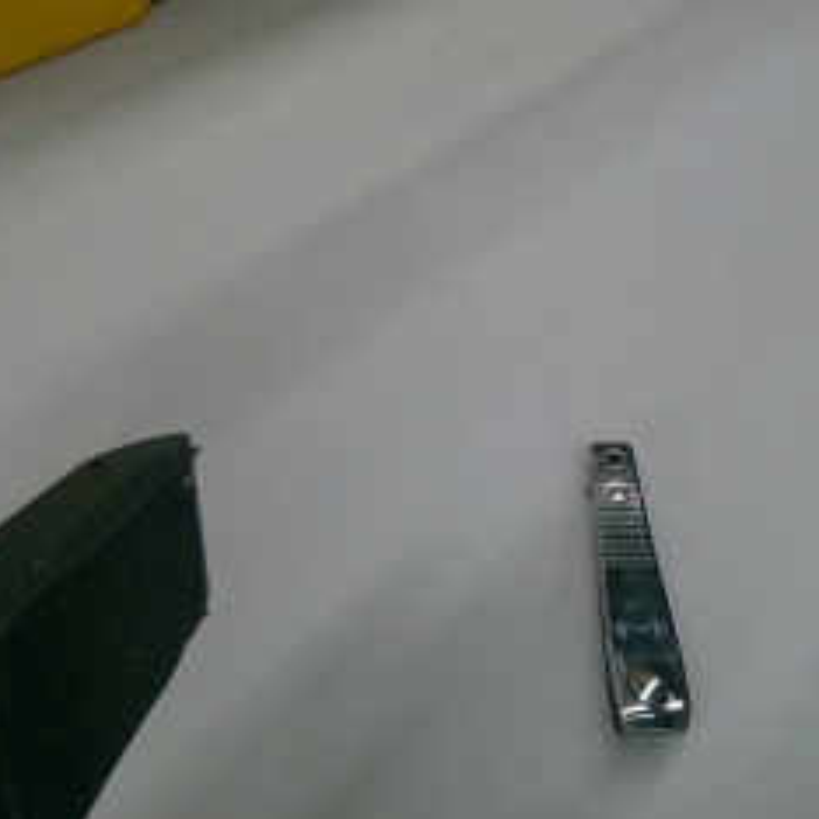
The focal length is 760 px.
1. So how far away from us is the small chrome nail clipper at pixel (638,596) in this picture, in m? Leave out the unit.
0.136
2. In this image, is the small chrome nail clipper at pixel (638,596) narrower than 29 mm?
Yes.
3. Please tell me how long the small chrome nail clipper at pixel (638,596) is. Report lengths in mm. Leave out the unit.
58
